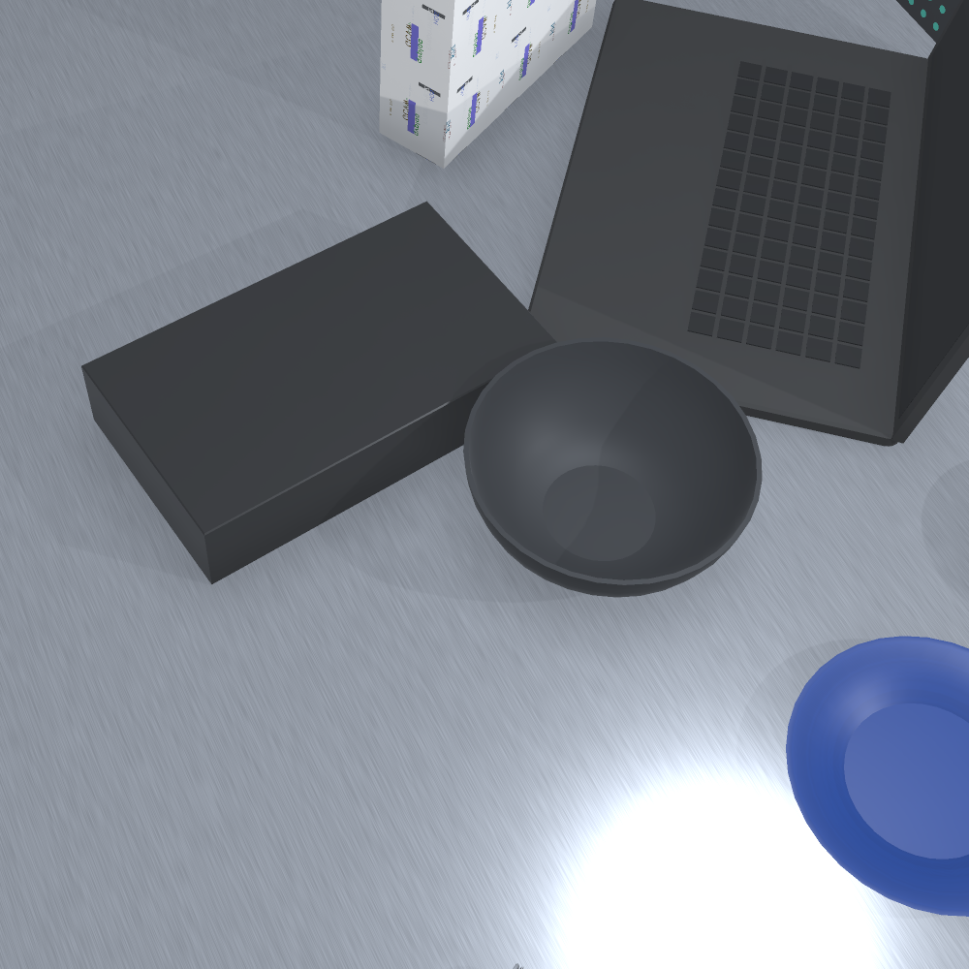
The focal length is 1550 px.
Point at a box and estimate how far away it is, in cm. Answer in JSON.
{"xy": [310, 387], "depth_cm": 88.7}
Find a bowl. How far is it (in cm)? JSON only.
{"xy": [611, 466], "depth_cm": 93.2}
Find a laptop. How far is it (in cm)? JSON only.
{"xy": [772, 215], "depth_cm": 104.5}
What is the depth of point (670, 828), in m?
0.811
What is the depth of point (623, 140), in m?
1.077
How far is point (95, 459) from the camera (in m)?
0.914
